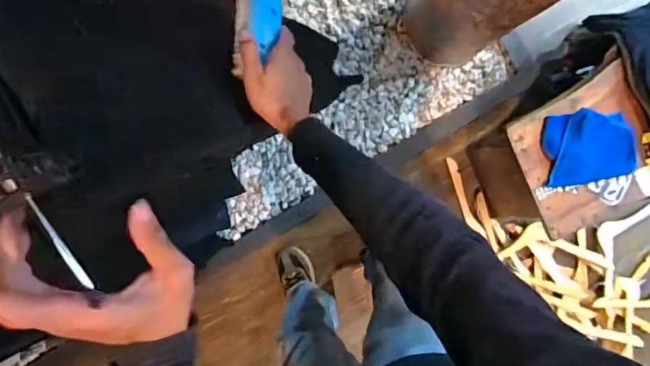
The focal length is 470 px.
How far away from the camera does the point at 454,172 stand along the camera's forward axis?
1314 mm

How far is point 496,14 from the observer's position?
2.366ft

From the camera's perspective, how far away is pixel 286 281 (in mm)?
1352

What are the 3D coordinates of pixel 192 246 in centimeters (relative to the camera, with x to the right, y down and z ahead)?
(-33.9, 16.4, 126.7)

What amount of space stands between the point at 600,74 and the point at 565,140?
14.4cm

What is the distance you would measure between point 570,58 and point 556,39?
0.06 m

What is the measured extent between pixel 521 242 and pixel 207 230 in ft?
2.82

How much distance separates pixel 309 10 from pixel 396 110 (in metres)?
0.35

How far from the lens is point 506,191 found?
1292mm

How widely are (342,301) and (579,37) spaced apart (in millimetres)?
983

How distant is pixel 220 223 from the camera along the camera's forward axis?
1.29 m

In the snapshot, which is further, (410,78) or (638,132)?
(410,78)

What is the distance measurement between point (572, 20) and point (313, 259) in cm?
98.1

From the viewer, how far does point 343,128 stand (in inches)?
49.67

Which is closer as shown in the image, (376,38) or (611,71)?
(611,71)

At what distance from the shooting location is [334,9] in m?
1.24

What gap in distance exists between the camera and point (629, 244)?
127.6 centimetres

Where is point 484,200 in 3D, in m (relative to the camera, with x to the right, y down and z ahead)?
(0.452, 0.051, 1.306)

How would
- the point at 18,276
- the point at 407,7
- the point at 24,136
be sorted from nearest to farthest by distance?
1. the point at 18,276
2. the point at 24,136
3. the point at 407,7

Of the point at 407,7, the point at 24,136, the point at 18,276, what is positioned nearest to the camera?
the point at 18,276

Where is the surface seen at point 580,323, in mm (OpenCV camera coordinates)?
(716, 394, 1276)

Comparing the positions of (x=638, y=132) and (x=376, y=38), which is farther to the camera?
(x=376, y=38)

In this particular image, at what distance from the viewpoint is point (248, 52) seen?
1.740ft
